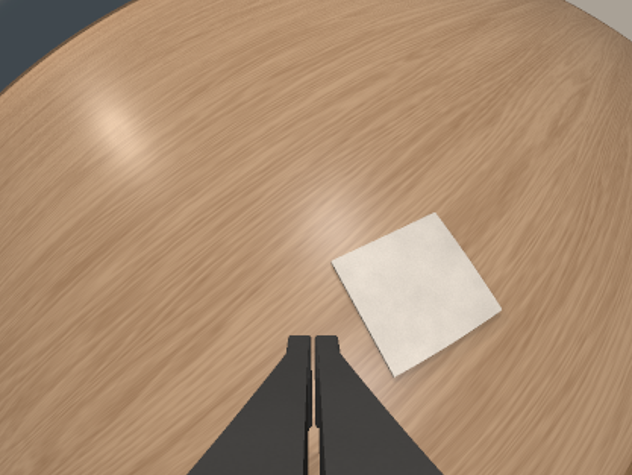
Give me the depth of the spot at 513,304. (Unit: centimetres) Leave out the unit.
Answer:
16.2
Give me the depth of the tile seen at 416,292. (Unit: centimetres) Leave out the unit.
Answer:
16.7
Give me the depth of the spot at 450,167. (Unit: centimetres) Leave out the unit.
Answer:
21.2
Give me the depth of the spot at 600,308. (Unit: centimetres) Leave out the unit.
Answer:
15.2
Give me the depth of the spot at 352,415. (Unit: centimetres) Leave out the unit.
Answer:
5.3
